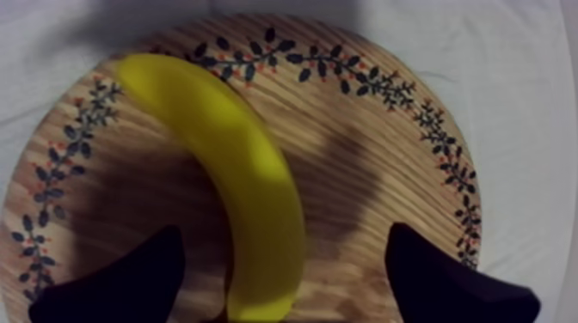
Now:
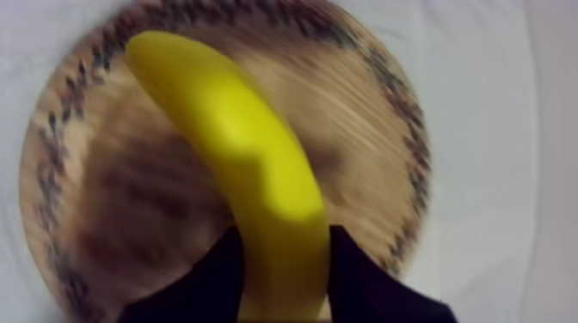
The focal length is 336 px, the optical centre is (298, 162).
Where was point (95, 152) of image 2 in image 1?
[89, 253]
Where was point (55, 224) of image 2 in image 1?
out of view
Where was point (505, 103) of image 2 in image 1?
[547, 143]
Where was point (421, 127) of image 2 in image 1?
[470, 189]
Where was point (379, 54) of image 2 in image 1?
[432, 109]
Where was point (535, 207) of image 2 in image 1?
[564, 242]
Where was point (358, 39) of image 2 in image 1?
[410, 95]
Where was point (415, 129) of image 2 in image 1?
[464, 192]
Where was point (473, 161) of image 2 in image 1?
[514, 211]
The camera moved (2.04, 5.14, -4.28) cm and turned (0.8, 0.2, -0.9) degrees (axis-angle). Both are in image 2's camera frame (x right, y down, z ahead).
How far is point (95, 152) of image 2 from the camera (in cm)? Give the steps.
Match in image 1: (89, 253)
Lens distortion: too large to triangulate
Estimated depth ≈ 17.9 cm
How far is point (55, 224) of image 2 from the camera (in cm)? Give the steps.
Match in image 1: out of view, so can't triangulate
Estimated depth ≈ 17.1 cm
